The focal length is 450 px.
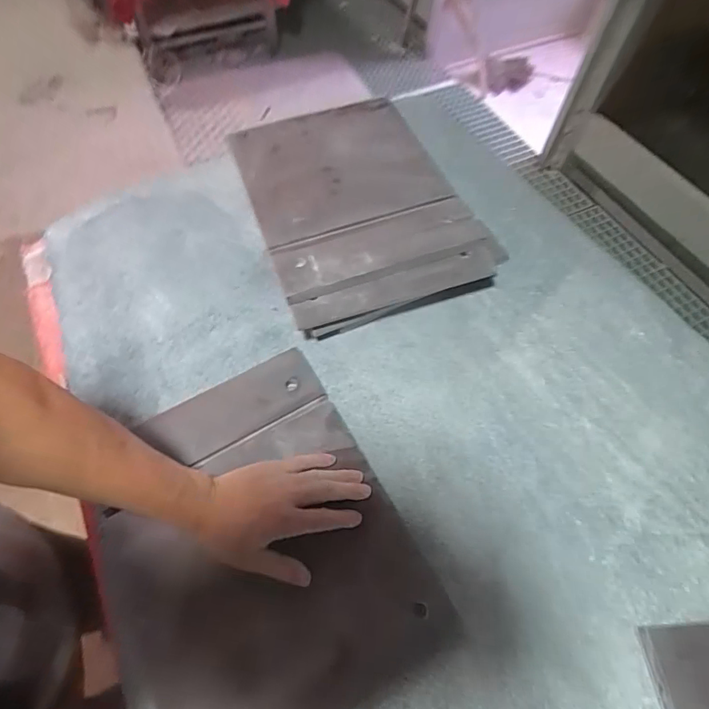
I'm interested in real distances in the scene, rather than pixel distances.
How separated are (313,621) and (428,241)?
477 millimetres

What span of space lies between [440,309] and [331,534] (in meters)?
0.35

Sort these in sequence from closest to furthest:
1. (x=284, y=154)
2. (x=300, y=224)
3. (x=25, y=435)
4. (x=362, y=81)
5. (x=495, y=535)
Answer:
(x=25, y=435), (x=495, y=535), (x=300, y=224), (x=284, y=154), (x=362, y=81)

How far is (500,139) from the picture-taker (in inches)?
82.03

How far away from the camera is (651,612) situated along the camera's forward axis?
491 mm

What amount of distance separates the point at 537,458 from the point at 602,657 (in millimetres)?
200

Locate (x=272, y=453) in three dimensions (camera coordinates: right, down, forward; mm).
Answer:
(-99, 117, 541)

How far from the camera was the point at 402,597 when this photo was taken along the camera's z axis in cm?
48.3

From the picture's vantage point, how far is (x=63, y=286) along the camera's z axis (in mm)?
694

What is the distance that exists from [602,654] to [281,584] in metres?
0.33

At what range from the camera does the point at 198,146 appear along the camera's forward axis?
2.08 metres

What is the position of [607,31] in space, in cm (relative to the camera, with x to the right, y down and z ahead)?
(81.3, -104.5, 144.0)

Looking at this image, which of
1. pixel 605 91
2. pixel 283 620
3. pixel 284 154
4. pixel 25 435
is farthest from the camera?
pixel 605 91

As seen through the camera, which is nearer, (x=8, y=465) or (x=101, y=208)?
(x=8, y=465)

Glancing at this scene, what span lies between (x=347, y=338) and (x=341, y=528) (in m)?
0.26

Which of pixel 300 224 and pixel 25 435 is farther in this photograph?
pixel 300 224

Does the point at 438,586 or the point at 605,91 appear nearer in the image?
the point at 438,586

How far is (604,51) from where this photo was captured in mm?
1484

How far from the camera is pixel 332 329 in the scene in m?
0.63

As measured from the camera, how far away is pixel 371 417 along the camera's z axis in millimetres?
593

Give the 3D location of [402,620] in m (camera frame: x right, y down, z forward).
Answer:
(0.048, 0.269, 0.473)

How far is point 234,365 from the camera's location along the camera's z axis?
2.017 feet

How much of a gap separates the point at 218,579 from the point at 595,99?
1.97 meters
